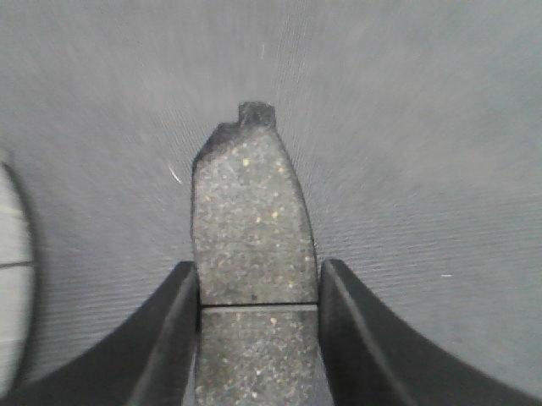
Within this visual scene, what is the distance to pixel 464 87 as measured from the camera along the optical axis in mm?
237

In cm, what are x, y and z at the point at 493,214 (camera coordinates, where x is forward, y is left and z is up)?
(22.3, -12.4, -1.6)

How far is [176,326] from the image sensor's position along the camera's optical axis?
0.087 m

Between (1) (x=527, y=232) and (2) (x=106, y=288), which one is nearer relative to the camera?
(2) (x=106, y=288)

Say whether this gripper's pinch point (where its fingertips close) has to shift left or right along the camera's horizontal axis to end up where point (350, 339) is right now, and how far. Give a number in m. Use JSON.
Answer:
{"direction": "right", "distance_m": 0.019}

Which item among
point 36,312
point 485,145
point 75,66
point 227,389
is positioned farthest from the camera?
point 485,145

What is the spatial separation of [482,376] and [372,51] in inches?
7.85

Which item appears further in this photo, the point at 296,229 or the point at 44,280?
the point at 44,280

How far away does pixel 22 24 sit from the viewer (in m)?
0.210

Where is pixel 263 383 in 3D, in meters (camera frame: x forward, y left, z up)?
(0.112, -0.001, -0.053)

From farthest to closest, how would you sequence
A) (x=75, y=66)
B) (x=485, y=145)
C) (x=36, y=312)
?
(x=485, y=145), (x=75, y=66), (x=36, y=312)

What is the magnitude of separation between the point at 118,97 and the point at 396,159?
146mm

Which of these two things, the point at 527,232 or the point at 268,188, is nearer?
the point at 268,188

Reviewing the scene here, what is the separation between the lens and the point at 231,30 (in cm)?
22.5

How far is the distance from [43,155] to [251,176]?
0.123 meters

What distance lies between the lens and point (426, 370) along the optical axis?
6.8 centimetres

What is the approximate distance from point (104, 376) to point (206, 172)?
0.070 m

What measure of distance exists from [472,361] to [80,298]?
18.8 cm

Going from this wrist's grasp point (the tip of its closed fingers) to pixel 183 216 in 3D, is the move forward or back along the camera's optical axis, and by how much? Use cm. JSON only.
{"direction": "forward", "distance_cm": 8.0}

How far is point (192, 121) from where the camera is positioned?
21.1 cm

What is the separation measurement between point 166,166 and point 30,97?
0.238 feet

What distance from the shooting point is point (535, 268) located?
220 millimetres

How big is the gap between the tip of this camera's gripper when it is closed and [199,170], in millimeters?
40

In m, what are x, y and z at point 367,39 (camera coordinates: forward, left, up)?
(0.235, -0.060, 0.081)

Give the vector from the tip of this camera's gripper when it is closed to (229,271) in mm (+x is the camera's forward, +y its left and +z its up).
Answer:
(-3, 9, 6)

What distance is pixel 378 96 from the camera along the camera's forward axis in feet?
0.750

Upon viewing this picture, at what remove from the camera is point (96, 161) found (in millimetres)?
201
